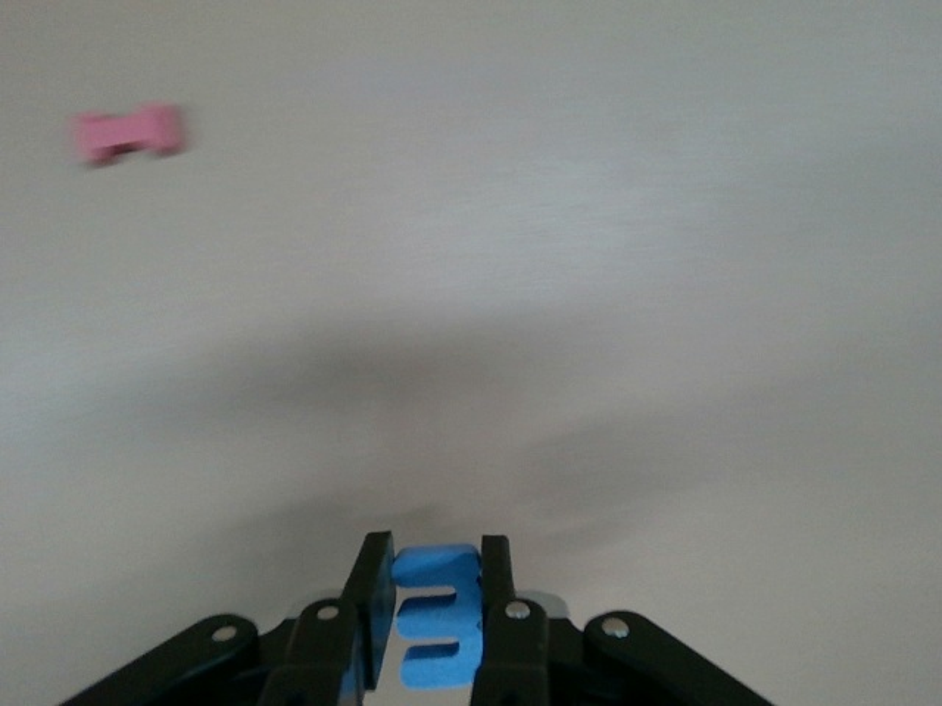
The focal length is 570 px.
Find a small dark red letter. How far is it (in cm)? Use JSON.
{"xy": [130, 133], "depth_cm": 19.7}
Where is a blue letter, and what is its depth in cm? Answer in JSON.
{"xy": [439, 619], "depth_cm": 14.1}
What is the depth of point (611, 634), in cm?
10.6
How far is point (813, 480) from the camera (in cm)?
21.6
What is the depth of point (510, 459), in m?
0.21
